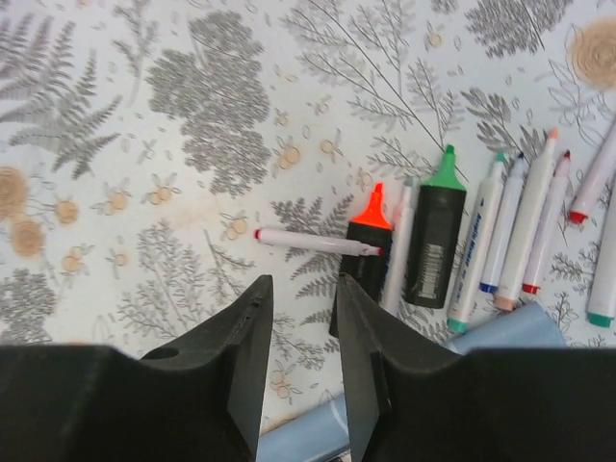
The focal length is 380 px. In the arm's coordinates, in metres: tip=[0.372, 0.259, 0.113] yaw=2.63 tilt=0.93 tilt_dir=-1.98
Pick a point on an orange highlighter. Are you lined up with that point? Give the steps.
Orange highlighter: pixel (369, 228)
Spot straight below the gripper: (329, 272)
Offset right in the picture ≈ 0.026 m
Offset up in the picture ≈ 0.027 m
Picture right, in the arm's axes = (cos(yaw), sin(yaw)) = (cos(2.63), sin(2.63)) = (-0.872, 0.490)
Picture up, in the arm's axes = (-sin(yaw), cos(yaw)) = (-0.490, -0.872)
Move = offset right × picture right + offset up × picture up = 0.026 × (-0.872, 0.490) + 0.027 × (-0.490, -0.872) = (-0.036, -0.011) m
Target = tip + move = (0.372, 0.259) + (-0.036, -0.011) = (0.336, 0.248) m
Length of the move = √((-0.036)² + (-0.011)²) = 0.038 m
Lined up (within 0.02 m)? 0.038 ≥ 0.02, so no
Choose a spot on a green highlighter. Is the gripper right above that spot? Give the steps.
Green highlighter: pixel (439, 211)
Spot straight below the gripper: (329, 272)
Offset right in the picture ≈ 0.068 m
Offset up in the picture ≈ 0.037 m
Picture right, in the arm's axes = (cos(yaw), sin(yaw)) = (cos(2.63), sin(2.63)) = (-0.872, 0.490)
Picture up, in the arm's axes = (-sin(yaw), cos(yaw)) = (-0.490, -0.872)
Move = offset right × picture right + offset up × picture up = 0.068 × (-0.872, 0.490) + 0.037 × (-0.490, -0.872) = (-0.077, 0.001) m
Target = tip + move = (0.372, 0.259) + (-0.077, 0.001) = (0.295, 0.260) m
Length of the move = √((-0.077)² + 0.001²) = 0.077 m
Lined up (within 0.02 m)? 0.077 ≥ 0.02, so no
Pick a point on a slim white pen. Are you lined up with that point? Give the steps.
Slim white pen: pixel (540, 259)
Spot straight below the gripper: (329, 272)
Offset right in the picture ≈ 0.126 m
Offset up in the picture ≈ 0.009 m
Picture right, in the arm's axes = (cos(yaw), sin(yaw)) = (cos(2.63), sin(2.63)) = (-0.872, 0.490)
Picture up, in the arm's axes = (-sin(yaw), cos(yaw)) = (-0.490, -0.872)
Move = offset right × picture right + offset up × picture up = 0.126 × (-0.872, 0.490) + 0.009 × (-0.490, -0.872) = (-0.114, 0.054) m
Target = tip + move = (0.372, 0.259) + (-0.114, 0.054) = (0.258, 0.313) m
Length of the move = √((-0.114)² + 0.054²) = 0.126 m
Lined up (within 0.02 m)? 0.126 ≥ 0.02, so no
